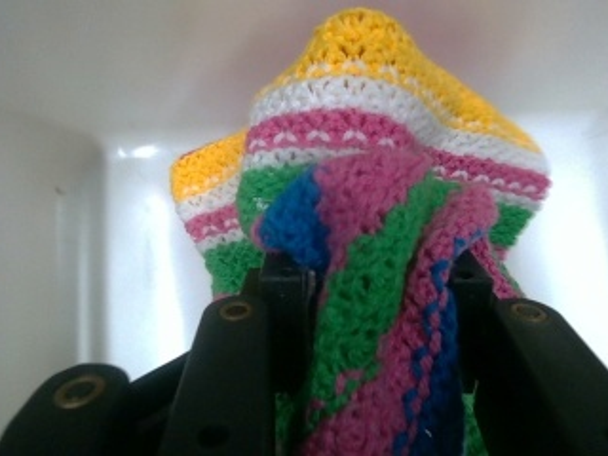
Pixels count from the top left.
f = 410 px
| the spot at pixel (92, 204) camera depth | 16.3cm |
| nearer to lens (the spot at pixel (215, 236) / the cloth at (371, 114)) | The cloth at (371, 114) |
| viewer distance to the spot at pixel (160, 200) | 16.6cm |
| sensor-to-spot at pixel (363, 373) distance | 6.5cm |
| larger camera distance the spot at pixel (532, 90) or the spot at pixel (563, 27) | The spot at pixel (532, 90) |
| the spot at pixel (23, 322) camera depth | 14.1cm |
